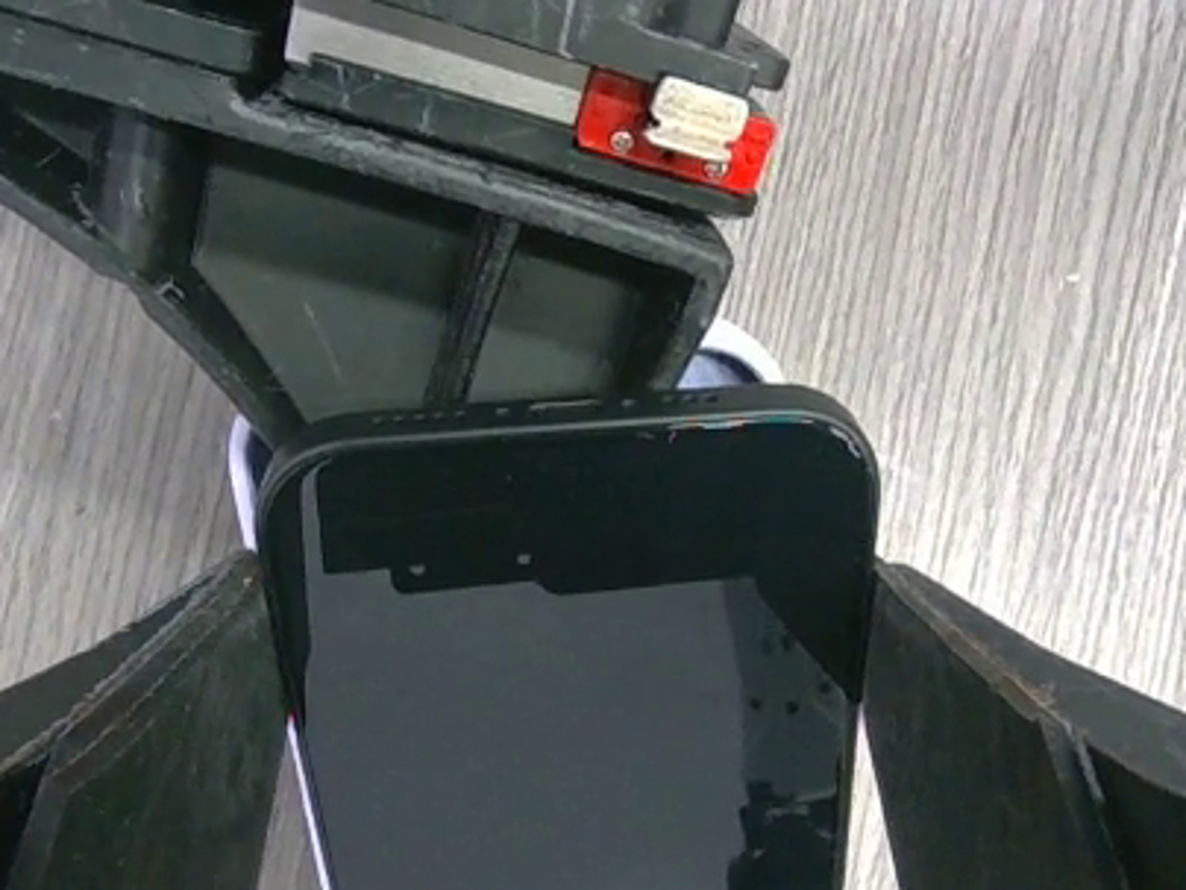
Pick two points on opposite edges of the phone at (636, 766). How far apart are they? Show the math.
Real size ≈ 6.9 cm
Opposite edges: (297, 766), (849, 766)
Apparent size = 849 - 297 = 552 px
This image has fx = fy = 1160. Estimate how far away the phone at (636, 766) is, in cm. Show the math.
Depth = focal length * real size / apparent size = 1160 * 6.9 / 552 = 14.5 cm
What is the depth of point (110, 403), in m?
0.207
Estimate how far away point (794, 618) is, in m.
0.140
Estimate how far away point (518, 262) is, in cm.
12.9
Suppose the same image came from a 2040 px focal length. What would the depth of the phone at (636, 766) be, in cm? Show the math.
Depth = focal length * real size / apparent size = 2040 * 6.9 / 552 = 25.5 cm
